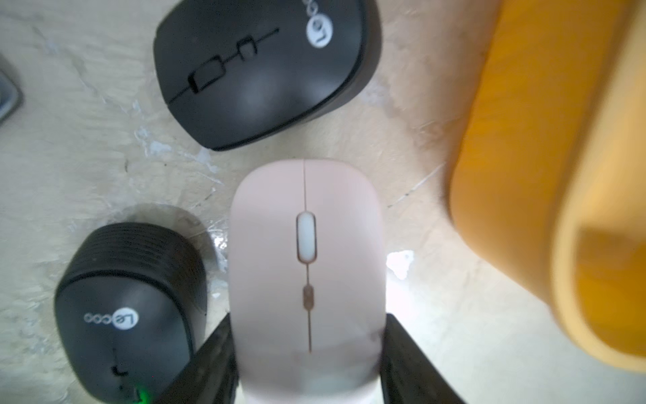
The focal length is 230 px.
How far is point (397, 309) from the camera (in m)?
0.139
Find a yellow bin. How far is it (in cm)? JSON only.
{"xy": [548, 199], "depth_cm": 6.6}
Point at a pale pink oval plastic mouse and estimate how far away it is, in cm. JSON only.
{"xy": [308, 312], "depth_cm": 7.3}
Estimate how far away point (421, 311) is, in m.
0.141
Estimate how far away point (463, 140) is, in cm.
12.5
